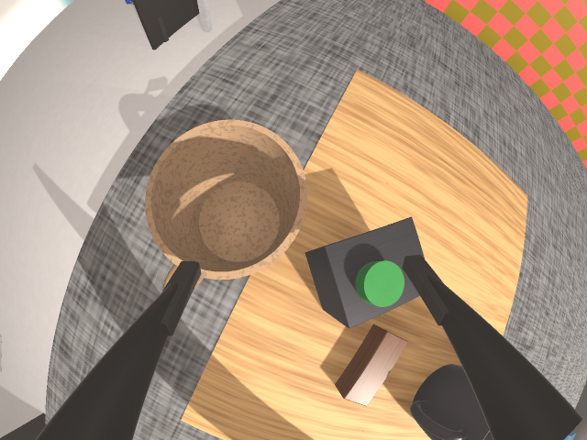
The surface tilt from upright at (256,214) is 90 degrees.
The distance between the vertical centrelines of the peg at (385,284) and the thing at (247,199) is 0.103 metres.
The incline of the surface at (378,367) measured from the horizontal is 0 degrees.
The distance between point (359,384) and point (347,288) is 0.103 metres.
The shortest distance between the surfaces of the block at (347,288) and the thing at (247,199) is 0.019 metres.
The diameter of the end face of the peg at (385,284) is 0.027 metres.
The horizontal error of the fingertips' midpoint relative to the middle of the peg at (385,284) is 0.052 metres.
